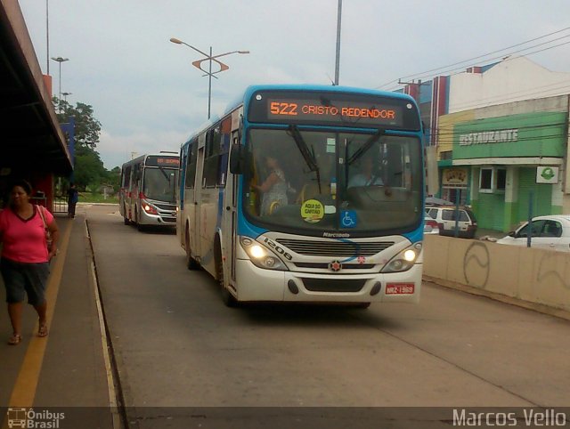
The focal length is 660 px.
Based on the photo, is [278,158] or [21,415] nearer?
[21,415]

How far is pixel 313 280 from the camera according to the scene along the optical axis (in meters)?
8.20

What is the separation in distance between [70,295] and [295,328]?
13.1 ft

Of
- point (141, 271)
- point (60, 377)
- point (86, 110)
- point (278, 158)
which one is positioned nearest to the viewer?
point (60, 377)

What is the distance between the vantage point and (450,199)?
3994 cm

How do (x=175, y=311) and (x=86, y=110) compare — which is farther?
(x=86, y=110)

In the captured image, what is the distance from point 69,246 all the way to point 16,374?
1333cm

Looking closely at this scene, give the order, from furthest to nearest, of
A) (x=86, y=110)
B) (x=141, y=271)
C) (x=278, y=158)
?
1. (x=86, y=110)
2. (x=141, y=271)
3. (x=278, y=158)

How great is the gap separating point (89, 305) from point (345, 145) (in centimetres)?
443

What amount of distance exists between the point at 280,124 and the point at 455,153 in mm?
31213

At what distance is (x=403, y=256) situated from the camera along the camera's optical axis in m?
8.42

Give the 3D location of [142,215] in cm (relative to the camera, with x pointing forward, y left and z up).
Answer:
(2473, 537, -5)

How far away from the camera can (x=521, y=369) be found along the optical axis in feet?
22.4

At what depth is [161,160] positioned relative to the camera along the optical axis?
24.9 m

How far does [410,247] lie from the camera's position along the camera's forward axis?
8.45 metres

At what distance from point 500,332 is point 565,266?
215 centimetres

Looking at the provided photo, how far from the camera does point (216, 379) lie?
6.12 metres

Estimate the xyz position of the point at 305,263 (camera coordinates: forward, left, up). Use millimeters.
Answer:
(8211, -250, -606)

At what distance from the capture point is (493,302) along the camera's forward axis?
1148 centimetres

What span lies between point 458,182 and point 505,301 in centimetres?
2849

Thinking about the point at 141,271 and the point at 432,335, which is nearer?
the point at 432,335

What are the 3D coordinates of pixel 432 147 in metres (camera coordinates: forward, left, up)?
(8.80, -1.97, 0.90)

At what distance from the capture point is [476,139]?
117 ft
